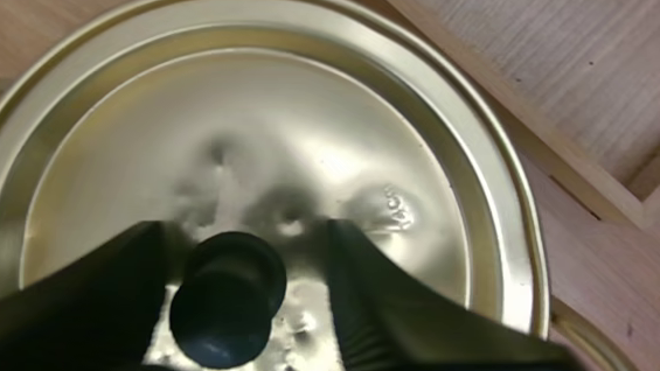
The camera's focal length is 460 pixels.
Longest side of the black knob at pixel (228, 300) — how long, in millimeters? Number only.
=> 37
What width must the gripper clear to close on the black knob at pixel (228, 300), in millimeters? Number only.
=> 23
